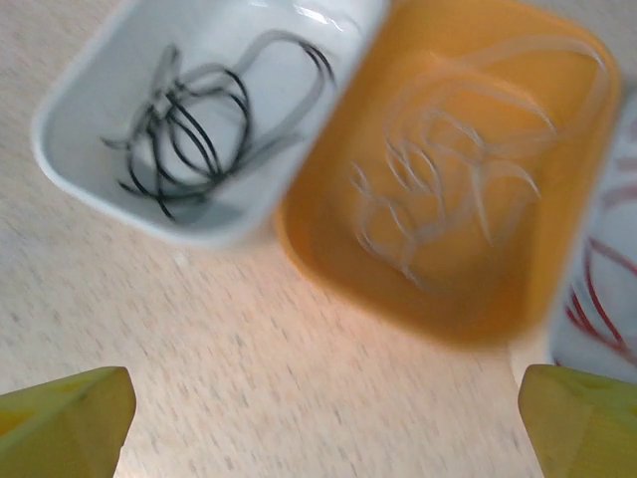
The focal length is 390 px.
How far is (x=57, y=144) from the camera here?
0.793 ft

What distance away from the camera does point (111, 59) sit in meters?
0.27

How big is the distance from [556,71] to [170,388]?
35.3 centimetres

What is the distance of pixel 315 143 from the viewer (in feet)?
0.77

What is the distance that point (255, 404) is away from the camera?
9.87 inches

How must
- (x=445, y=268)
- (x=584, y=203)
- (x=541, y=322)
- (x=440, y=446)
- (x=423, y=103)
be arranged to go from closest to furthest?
1. (x=541, y=322)
2. (x=584, y=203)
3. (x=440, y=446)
4. (x=445, y=268)
5. (x=423, y=103)

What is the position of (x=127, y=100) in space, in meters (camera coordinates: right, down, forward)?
(-0.144, -0.107, 0.289)

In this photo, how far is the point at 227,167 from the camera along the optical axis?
29.6cm

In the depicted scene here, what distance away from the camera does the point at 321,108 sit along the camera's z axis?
31.0cm

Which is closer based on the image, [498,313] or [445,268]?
[498,313]

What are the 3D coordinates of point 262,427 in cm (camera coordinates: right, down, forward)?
(-3.7, 11.8, 24.7)

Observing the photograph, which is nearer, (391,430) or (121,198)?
(391,430)

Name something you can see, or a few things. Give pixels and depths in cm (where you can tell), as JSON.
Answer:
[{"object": "orange tray", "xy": [328, 249], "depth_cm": 27.7}, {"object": "black cable", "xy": [194, 119]}, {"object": "pale cable", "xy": [438, 189]}]

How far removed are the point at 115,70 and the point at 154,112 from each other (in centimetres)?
4.1

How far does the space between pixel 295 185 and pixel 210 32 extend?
19.0cm

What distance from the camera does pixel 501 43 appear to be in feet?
0.96

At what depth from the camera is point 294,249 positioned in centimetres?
21.5

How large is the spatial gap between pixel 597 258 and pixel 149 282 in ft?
1.05
